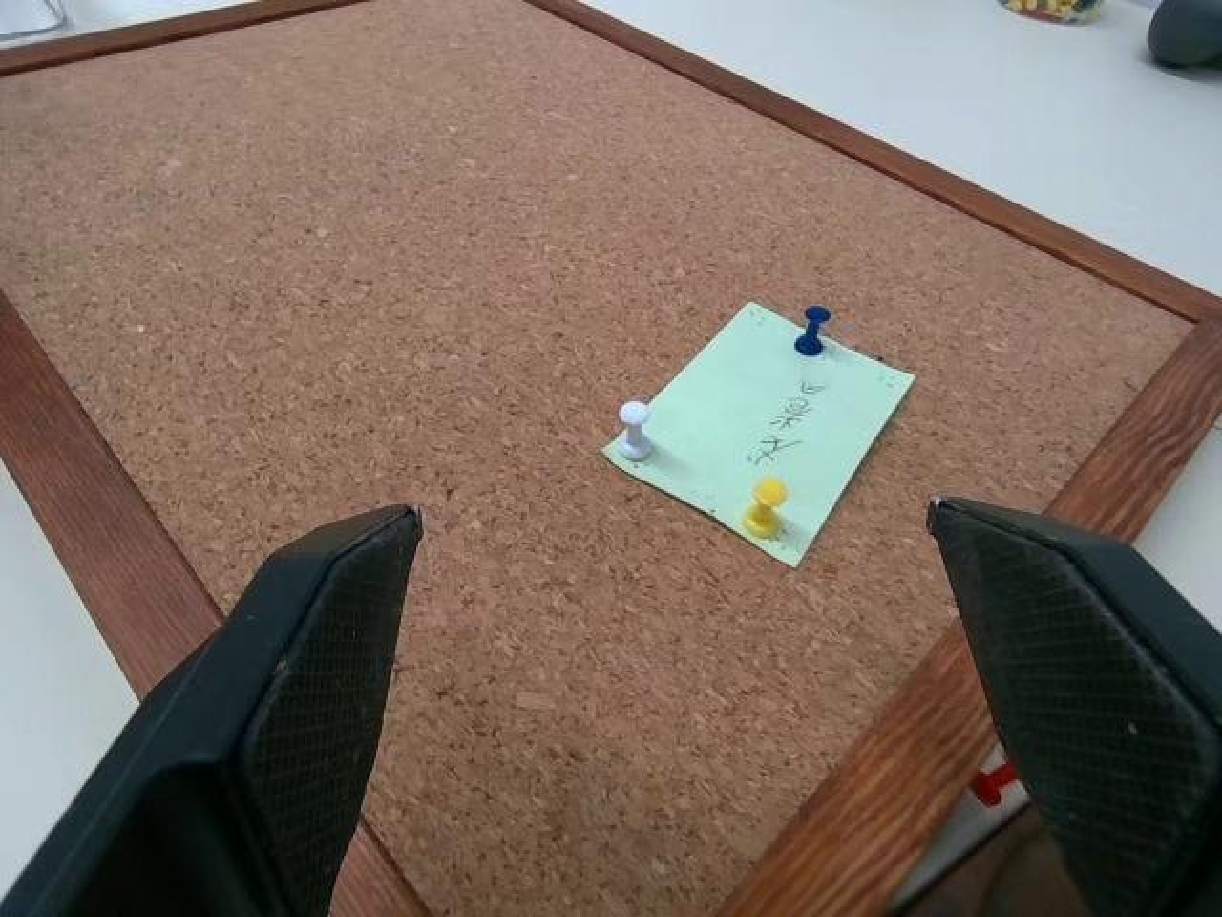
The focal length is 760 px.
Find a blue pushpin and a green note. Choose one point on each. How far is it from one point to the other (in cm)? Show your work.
Blue pushpin: pixel (808, 344), depth ≈ 20.6 cm
Green note: pixel (753, 411), depth ≈ 18.7 cm
Difference in the image plane ≈ 2.7 cm
Depth difference = 20.6 - 18.7 = 1.9 cm
Straight-line distance = √(difference in the image plane² + depth difference²) = √(2.7² + 1.9²) = 3.3 cm
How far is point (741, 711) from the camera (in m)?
0.14
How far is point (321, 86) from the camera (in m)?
0.29
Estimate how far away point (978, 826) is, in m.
0.13
